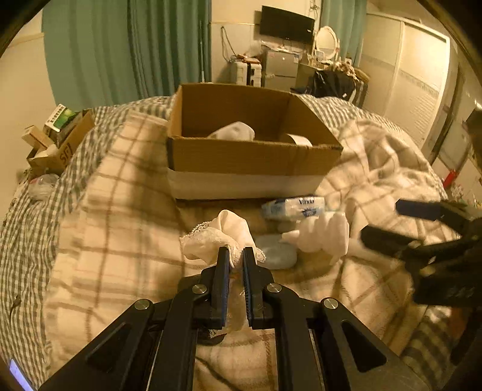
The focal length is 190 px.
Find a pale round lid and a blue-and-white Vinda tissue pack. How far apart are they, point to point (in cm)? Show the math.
Pale round lid: pixel (276, 254), depth ≈ 19.1 cm
Blue-and-white Vinda tissue pack: pixel (294, 207), depth ≈ 18.0 cm
Offset in the image plane ≈ 5.2 cm
Depth offset = 19.1 - 18.0 = 1.1 cm
Distance = √(offset in the image plane² + depth offset²) = √(5.2² + 1.1²) = 5.3 cm
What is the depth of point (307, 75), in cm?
167.5
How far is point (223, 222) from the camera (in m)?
0.142
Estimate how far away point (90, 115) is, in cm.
37.5
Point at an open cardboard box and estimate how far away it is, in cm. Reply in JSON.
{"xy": [250, 159], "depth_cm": 19.1}
